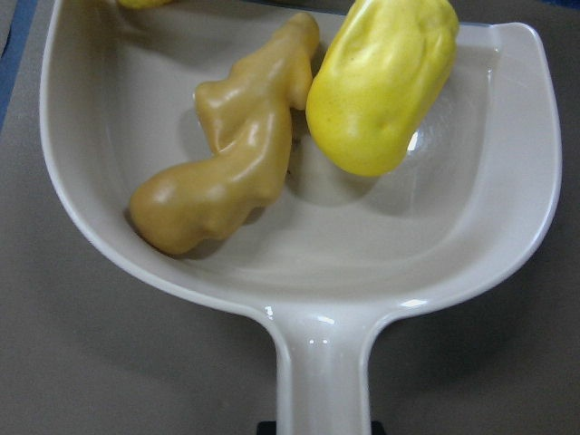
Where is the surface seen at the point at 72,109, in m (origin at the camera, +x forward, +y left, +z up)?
(0.191, 0.098, 0.050)

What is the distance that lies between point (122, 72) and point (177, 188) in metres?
0.080

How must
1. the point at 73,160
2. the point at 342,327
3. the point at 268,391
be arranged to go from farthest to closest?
1. the point at 268,391
2. the point at 73,160
3. the point at 342,327

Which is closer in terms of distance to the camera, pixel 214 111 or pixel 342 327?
pixel 342 327

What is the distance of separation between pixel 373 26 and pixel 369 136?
46 mm

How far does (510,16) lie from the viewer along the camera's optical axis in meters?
0.252

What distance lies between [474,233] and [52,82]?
210 mm

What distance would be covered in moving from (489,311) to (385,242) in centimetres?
6.8

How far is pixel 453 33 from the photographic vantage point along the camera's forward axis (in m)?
0.185

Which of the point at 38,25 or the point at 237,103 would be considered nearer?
the point at 237,103

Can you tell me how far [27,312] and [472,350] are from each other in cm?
21.9

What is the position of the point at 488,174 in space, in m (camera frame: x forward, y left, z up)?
(0.223, -0.105, 0.024)

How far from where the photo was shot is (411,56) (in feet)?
0.577

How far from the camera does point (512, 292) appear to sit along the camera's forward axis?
0.224m

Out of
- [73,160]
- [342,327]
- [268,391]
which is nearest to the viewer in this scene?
[342,327]

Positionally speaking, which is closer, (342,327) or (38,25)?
(342,327)

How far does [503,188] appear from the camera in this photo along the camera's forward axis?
0.215 meters

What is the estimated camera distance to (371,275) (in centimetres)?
20.6

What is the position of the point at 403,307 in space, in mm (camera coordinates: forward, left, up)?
(175, -47, -36)

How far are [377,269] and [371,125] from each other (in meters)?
0.071

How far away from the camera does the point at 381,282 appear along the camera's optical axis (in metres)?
0.202

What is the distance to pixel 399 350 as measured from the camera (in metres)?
0.212

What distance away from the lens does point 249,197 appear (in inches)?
7.10
